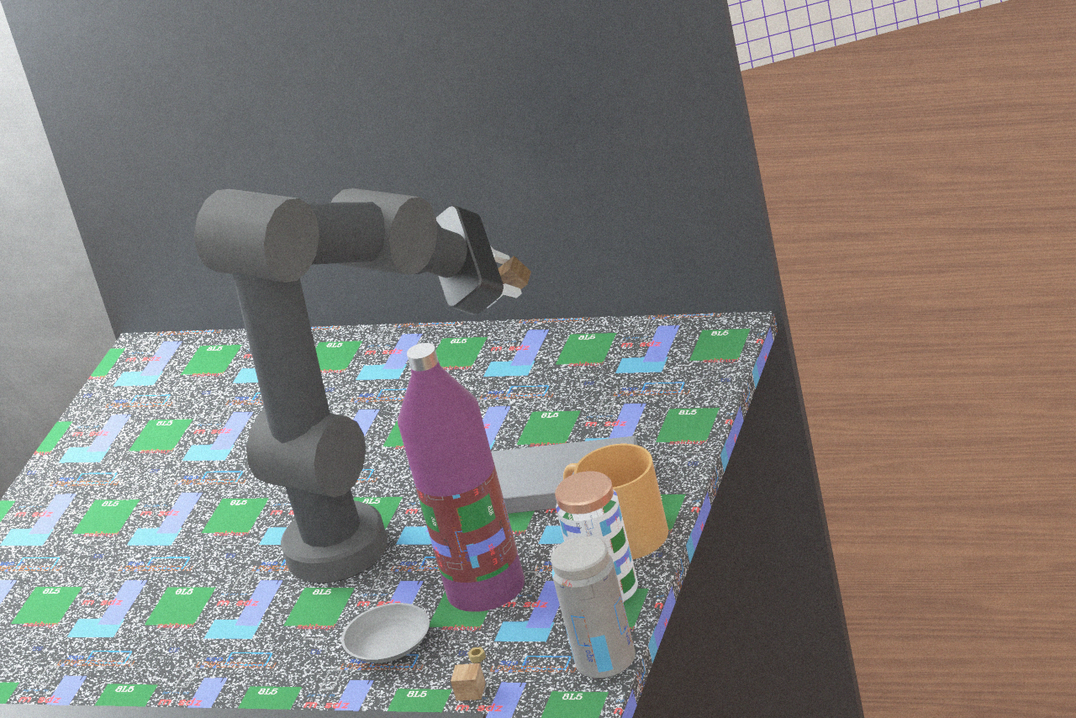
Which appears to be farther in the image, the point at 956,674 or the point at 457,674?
the point at 956,674

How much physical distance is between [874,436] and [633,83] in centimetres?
154.4

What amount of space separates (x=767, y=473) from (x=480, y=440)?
2.392ft

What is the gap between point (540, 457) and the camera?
10.321 ft

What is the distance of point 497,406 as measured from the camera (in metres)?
3.305

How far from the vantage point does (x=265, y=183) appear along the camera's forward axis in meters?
3.464

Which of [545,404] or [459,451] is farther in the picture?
[545,404]

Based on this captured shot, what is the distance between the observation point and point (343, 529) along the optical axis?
3.056 m

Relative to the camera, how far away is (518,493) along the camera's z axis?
3.093 meters

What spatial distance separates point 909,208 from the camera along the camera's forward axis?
5.271m

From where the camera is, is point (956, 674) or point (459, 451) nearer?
point (459, 451)

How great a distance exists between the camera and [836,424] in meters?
4.687

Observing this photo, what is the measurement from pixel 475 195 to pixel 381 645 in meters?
0.691

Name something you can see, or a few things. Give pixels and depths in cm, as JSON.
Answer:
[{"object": "block", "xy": [514, 273], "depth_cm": 329.5}, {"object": "nut", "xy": [477, 655], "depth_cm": 287.2}]

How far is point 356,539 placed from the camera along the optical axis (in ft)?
10.038

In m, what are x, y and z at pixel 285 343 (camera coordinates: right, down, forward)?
(-0.273, -0.017, 2.935)

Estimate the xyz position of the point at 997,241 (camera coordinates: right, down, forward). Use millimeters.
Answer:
(863, -220, 5095)

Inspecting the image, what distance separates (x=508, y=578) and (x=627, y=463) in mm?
189
